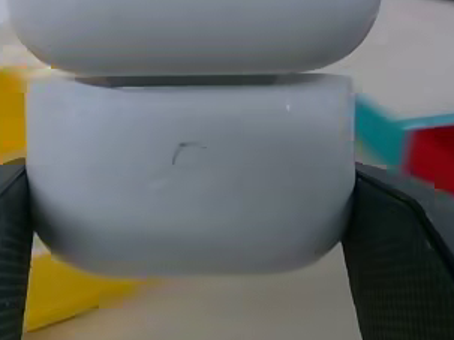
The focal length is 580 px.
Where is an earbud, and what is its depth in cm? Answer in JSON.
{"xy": [188, 152], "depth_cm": 8.2}
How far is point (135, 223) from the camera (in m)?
0.085
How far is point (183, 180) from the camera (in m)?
0.083
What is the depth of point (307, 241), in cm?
8.5
